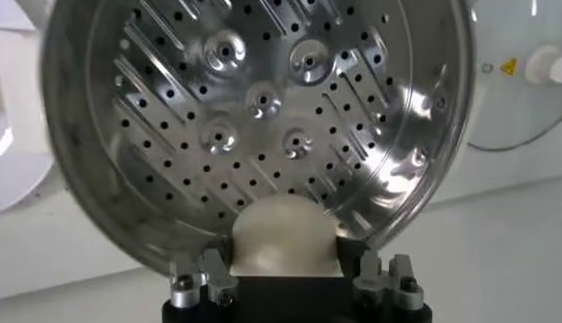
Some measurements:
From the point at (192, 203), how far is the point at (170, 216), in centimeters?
About 2.5 cm
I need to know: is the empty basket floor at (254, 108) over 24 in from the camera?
No
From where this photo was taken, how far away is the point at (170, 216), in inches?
About 12.7 in
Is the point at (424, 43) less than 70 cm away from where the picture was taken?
Yes
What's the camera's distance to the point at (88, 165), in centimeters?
About 24.8 cm
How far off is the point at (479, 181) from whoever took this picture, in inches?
About 24.0 in
